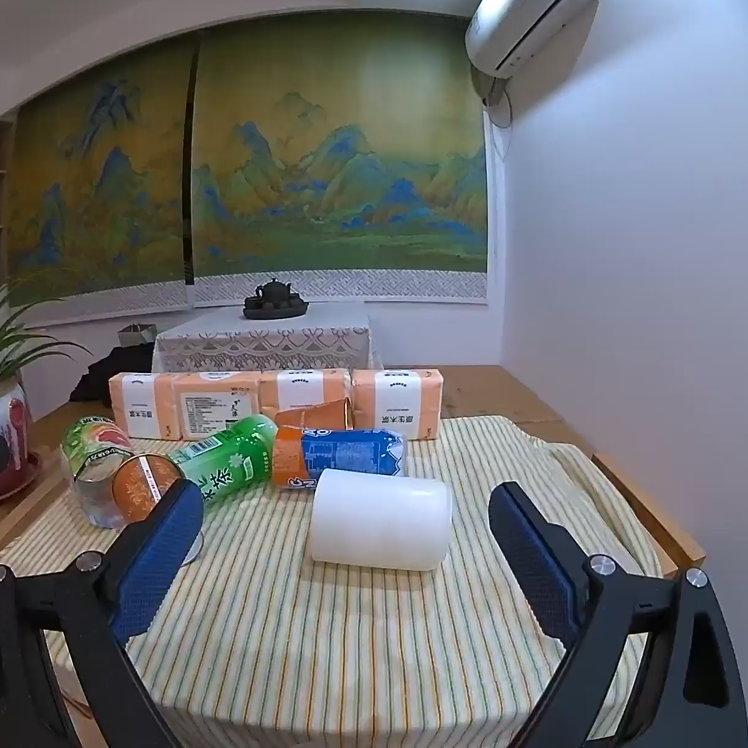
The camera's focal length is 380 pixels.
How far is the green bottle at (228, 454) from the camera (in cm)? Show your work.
Real size ≈ 6.1 cm
Edge pixels: (218, 432), (244, 488)
Apparent size = sqrt((244 - 218)^2 + (488 - 432)^2) = 62 px
Depth = focal length * real size / apparent size = 380 * 6.1 / 62 = 37.4 cm
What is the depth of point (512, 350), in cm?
169.3
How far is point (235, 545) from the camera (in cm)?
29.3
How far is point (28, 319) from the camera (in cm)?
179.1
